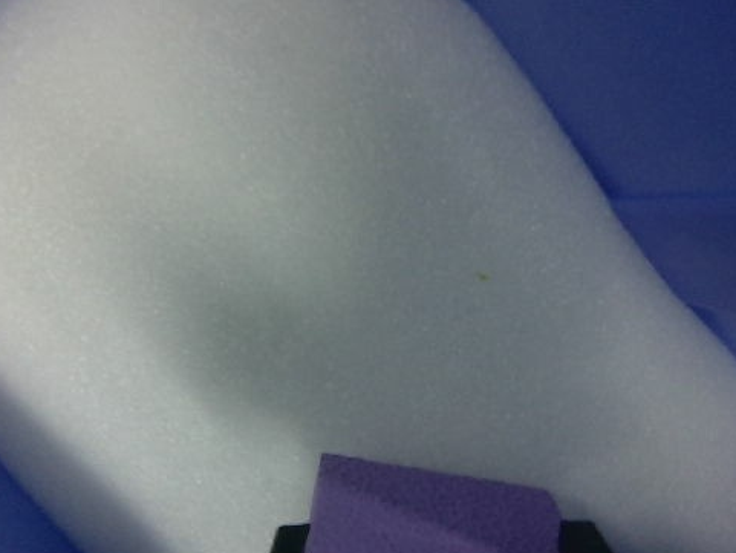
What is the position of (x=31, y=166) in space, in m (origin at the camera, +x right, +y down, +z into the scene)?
(-0.082, -0.027, 0.176)

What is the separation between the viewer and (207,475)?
6.71 inches

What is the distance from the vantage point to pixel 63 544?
192 mm

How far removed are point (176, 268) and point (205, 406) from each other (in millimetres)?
34

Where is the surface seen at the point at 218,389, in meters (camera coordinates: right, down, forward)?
(-0.036, 0.027, 0.168)

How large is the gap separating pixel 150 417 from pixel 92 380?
0.057 ft

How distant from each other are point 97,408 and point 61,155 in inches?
2.46

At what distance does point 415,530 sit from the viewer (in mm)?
138

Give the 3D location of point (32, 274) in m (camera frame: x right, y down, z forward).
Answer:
(-0.082, 0.000, 0.174)

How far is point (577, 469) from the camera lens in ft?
0.552

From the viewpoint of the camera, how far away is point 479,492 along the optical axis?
0.154 m

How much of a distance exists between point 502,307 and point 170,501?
9.5 centimetres

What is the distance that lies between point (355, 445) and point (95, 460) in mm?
66

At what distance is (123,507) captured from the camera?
7.04 inches

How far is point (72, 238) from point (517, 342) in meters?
0.111

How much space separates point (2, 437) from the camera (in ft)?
0.607

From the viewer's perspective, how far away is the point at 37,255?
17.4 centimetres

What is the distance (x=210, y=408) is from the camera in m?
0.169
